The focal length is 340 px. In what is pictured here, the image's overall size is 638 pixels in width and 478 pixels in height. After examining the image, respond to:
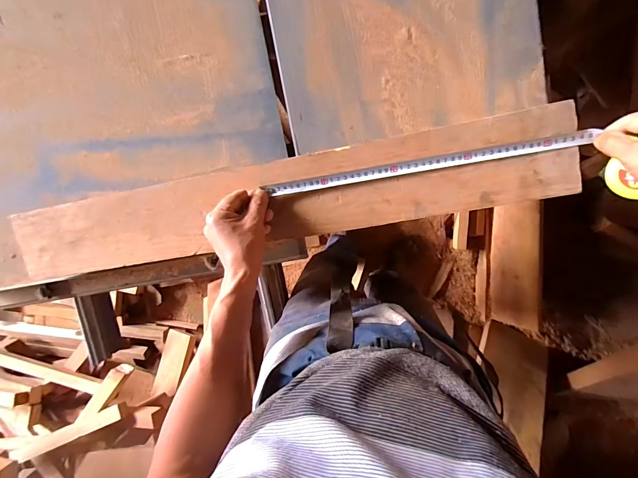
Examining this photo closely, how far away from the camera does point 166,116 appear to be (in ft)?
1.966

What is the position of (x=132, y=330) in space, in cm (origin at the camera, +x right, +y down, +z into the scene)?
(-73.8, 36.2, 133.3)

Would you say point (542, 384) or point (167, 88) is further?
point (542, 384)

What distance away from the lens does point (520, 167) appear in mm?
458

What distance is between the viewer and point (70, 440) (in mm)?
1141

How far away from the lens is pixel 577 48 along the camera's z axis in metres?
0.822

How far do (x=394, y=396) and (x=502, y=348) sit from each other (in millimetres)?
989

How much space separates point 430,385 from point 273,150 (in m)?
0.435

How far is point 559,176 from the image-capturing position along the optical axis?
1.478ft

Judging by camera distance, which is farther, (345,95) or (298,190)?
(345,95)

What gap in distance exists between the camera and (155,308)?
1.460 metres

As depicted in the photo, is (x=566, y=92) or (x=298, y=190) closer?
(x=298, y=190)

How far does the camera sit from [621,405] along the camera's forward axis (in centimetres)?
109.1

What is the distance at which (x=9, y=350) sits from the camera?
139.6 cm

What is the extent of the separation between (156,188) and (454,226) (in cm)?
100.4

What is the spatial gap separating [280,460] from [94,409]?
4.086 ft

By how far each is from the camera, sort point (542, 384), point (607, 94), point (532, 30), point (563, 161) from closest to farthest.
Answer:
point (563, 161) < point (532, 30) < point (607, 94) < point (542, 384)

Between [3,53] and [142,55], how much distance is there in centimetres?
26.9

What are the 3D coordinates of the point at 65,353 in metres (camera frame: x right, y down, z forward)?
(-1.182, 0.535, 1.566)

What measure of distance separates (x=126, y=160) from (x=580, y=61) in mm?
1073

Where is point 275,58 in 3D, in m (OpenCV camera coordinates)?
(-0.073, -0.303, 0.565)

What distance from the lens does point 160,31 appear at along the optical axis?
579mm

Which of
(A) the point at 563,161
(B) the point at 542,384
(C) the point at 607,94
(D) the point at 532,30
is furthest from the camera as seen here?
(B) the point at 542,384
